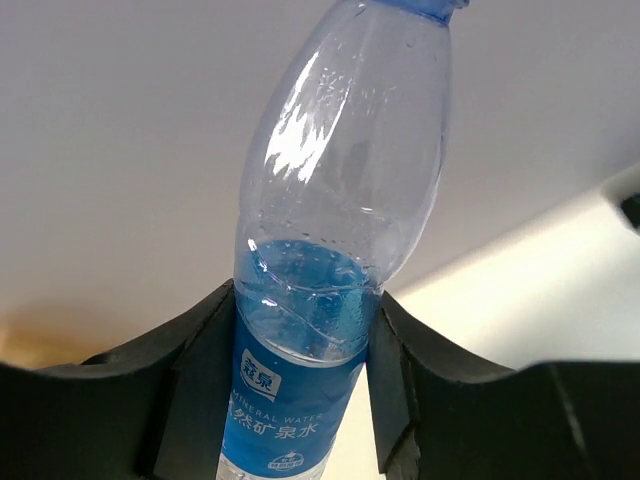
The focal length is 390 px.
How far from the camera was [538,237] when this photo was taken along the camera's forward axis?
268 millimetres

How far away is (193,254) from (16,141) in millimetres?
123

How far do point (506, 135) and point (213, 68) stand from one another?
5.96 inches

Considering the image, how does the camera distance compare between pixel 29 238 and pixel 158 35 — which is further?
pixel 29 238

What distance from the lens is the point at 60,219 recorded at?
0.255m

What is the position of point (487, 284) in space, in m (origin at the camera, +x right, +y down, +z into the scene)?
(0.124, 0.029, 0.289)

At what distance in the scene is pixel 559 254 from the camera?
0.260 m

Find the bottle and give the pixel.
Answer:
(330,260)

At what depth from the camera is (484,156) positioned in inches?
8.54

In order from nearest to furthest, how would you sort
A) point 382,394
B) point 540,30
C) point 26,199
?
point 382,394, point 540,30, point 26,199

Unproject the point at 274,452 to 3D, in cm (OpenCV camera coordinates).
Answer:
(-1.5, 6.8, 12.8)

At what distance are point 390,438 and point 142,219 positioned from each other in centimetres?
22.1

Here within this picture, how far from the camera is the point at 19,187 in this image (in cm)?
23.3

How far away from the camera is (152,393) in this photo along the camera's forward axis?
0.066m

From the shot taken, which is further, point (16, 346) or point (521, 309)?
point (16, 346)

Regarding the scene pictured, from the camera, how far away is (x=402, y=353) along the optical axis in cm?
8.1

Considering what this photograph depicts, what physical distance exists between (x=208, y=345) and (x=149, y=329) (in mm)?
321

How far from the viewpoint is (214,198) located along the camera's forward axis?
241mm
